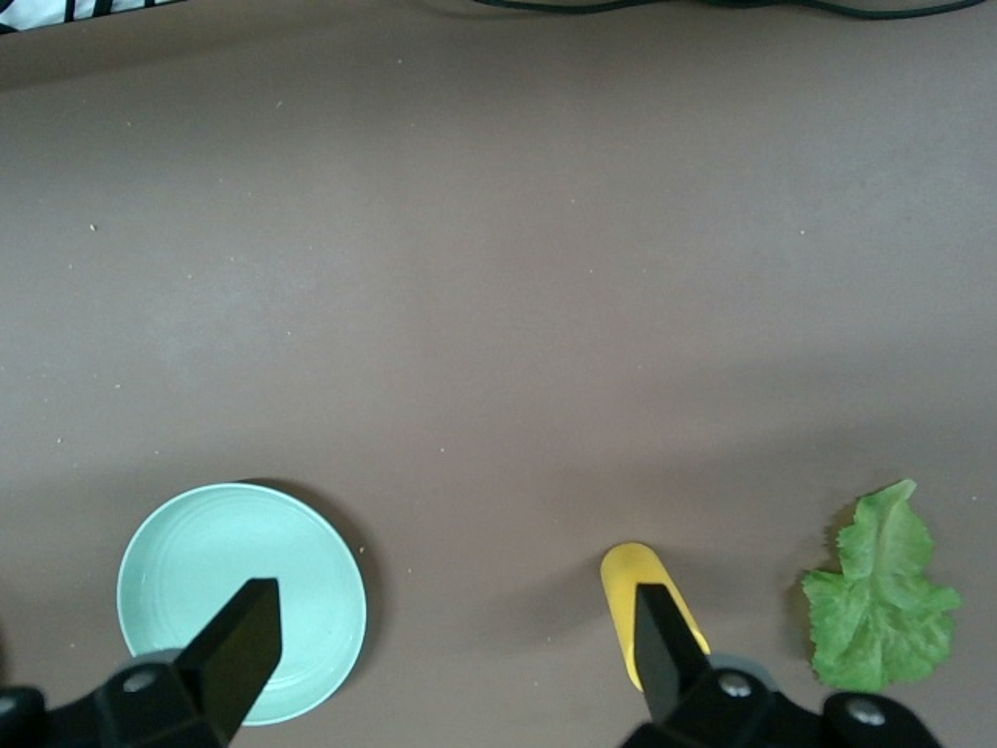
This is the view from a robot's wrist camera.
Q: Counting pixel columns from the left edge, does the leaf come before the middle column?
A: No.
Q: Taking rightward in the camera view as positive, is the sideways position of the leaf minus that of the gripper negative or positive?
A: Positive.
